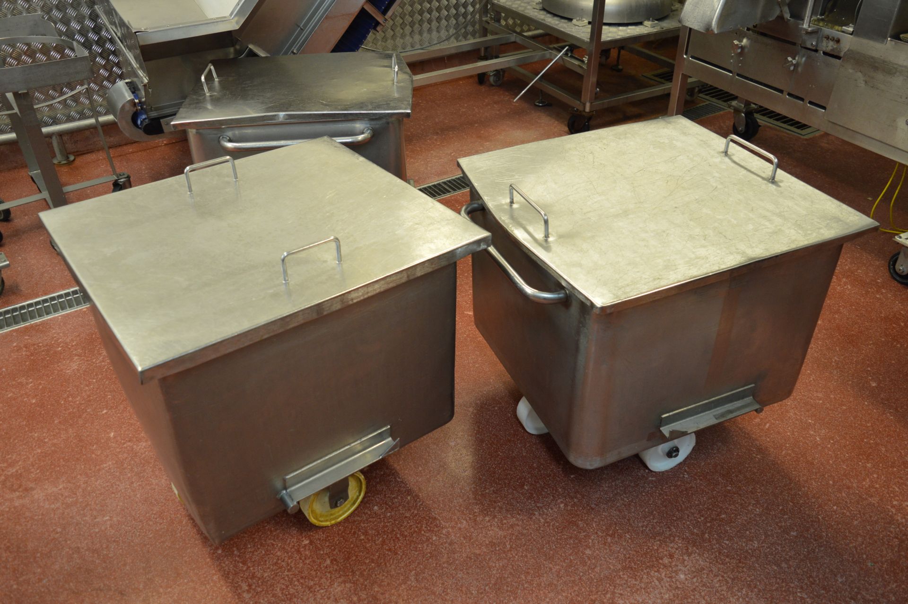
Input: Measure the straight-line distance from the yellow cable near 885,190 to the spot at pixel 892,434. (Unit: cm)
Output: 110
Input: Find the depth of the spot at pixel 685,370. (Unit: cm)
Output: 184
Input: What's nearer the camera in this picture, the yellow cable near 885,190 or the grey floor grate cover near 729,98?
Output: yellow cable
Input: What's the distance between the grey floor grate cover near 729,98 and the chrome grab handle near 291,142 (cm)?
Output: 221
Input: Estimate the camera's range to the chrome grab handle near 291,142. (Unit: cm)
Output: 238
